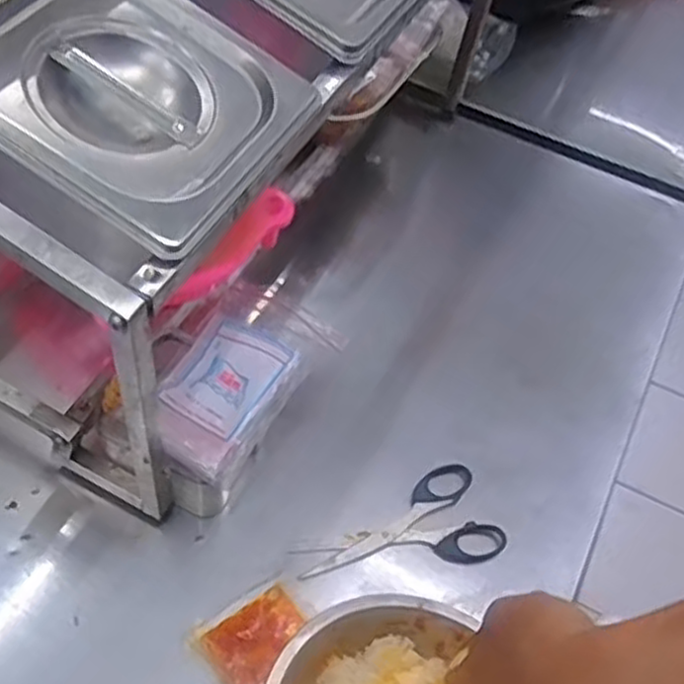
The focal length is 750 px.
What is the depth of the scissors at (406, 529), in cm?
55.3
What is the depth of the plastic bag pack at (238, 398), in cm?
52.9
